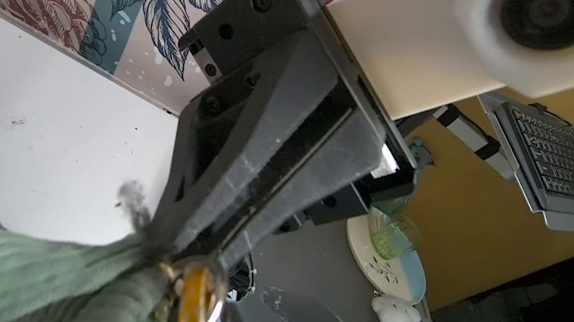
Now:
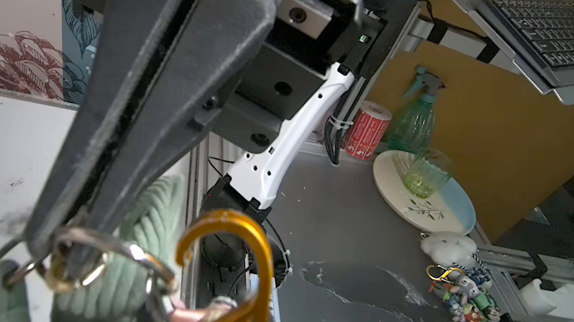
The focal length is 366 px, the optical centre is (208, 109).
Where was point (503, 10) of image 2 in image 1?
[519, 122]
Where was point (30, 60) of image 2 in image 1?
[58, 3]
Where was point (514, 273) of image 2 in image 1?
out of view
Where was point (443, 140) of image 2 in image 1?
[414, 211]
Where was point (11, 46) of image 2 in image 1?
out of view
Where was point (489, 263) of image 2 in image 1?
out of view
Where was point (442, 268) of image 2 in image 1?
out of view
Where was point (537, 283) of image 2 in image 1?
out of view
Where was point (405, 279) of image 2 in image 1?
out of view
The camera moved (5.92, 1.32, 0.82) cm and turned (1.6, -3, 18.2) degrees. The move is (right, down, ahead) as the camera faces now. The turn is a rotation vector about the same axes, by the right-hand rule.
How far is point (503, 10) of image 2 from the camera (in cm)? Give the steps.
Same point in image 1: (519, 122)
Lens distortion: small
Corrected for the turn = (519, 122) rotated by (-1.6, 3, -18.2) degrees = (542, 28)
Disparity in x = 542 − 503 = 39 px
Pixels from centre = 542 − 208 = 334 px
Depth = (focal length × move right − pixels from centre × move ahead) ÷ disparity = (366 × 5.92 − 334 × 0.82) ÷ 39 = (2166.72 − 273.88) ÷ 39 = 1892.84 ÷ 39 = 48.5 cm
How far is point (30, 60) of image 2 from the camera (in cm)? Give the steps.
Same point in image 1: (58, 3)
Lens distortion: small, but non-square pixels can throw off triangulation
Depth by eye ≈ 75.8 cm
